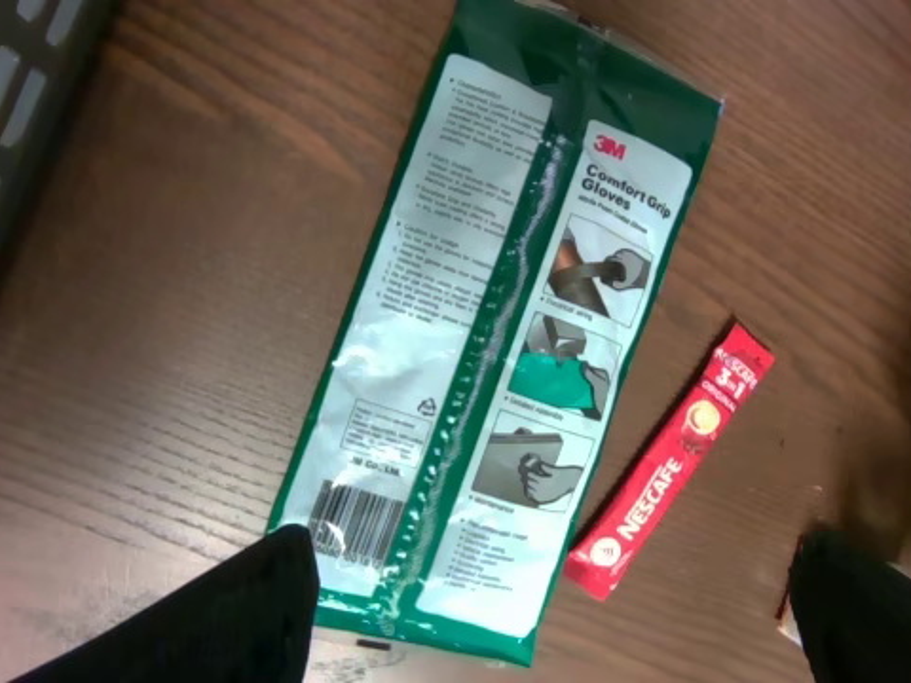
The barcode — how wide is it in reality in inches?
1.4
What's the distance from my viewpoint to the barcode in inches?
10.5
Find the distance between the green packet located at (555, 152) and the barcode located at (352, 520). In inches, please.
7.4
